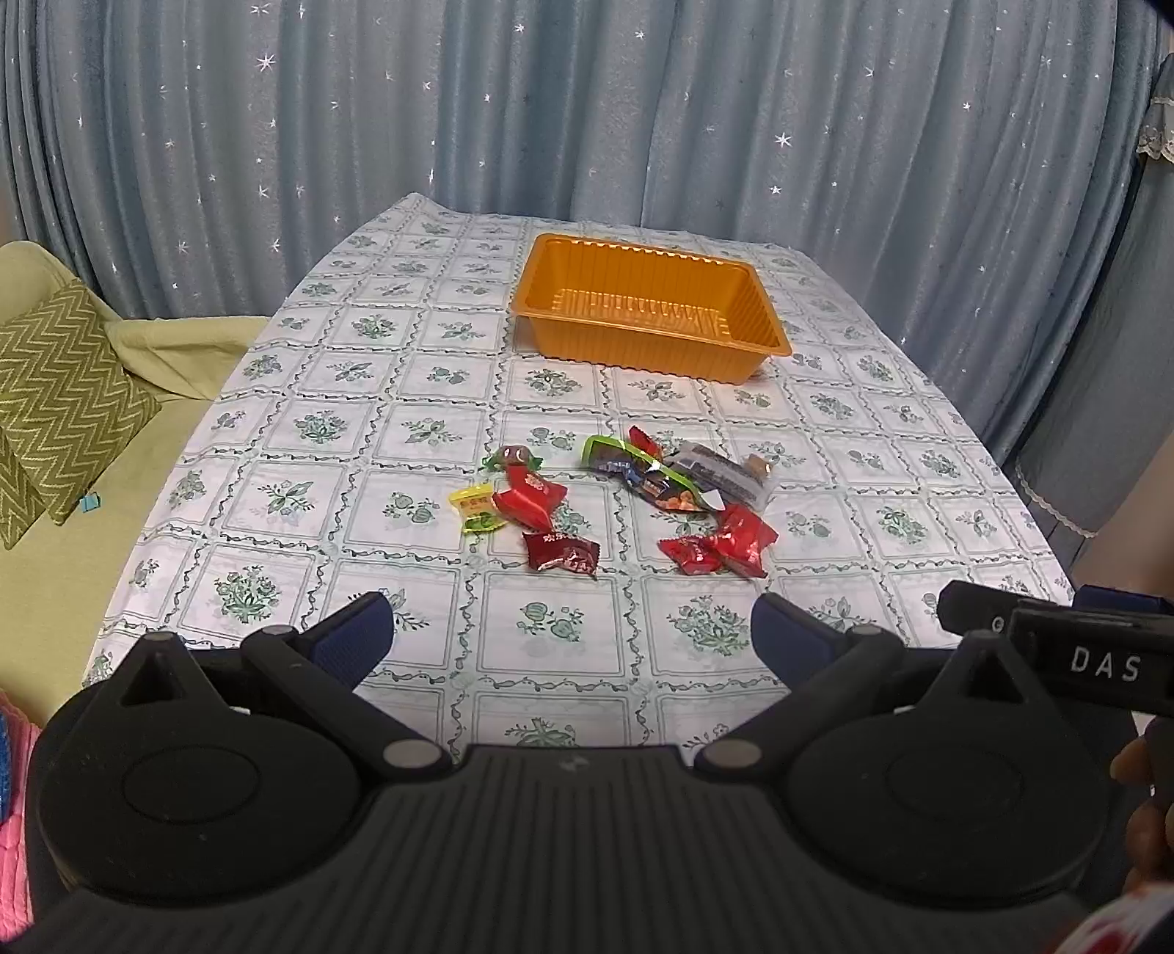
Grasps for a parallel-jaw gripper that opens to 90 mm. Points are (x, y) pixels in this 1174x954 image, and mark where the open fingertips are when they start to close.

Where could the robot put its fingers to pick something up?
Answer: [[484, 509], [602, 534]]

